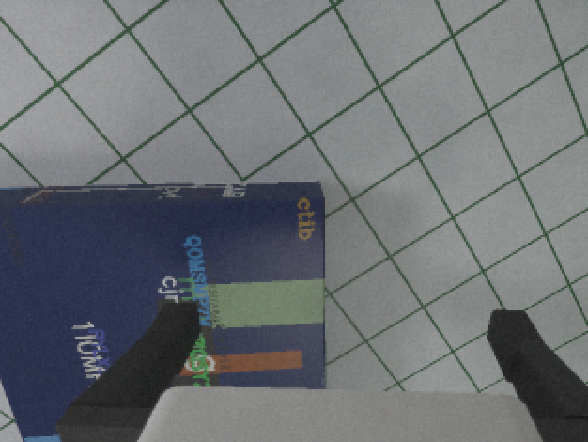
Estimate, in the real 3D scene, the distance from the box at (111,279) to the spot at (27,121). A rough figure will do. Tell me briefly.
approx 58 mm
How far into the scene is the box at (111,279), counting from the camera? A rough figure will do. Tell me briefly.
157 mm from the camera.
Camera-to-spot at (384,44) range? A rough figure will do. Tell me briefly.
Estimated at 156 mm.
camera to the spot at (247,123) distance pls
A rough figure will do. Tell me briefly.
Depth: 164 mm.
How far from the camera would you say the spot at (27,121) is? A rough figure will do. Tell me briefly.
Somewhere near 162 mm.
Depth of the spot at (451,260) from the viewer? A rough figure will do. Tell me briefly.
183 mm or so.
In this picture, how far from the camera is the spot at (581,19)? A rough figure will do. Tell me briefly.
154 mm, roughly.
For this image, determine the depth of the spot at (292,296). A rough figure will do. Answer in a sentence.
I'd say 160 mm.
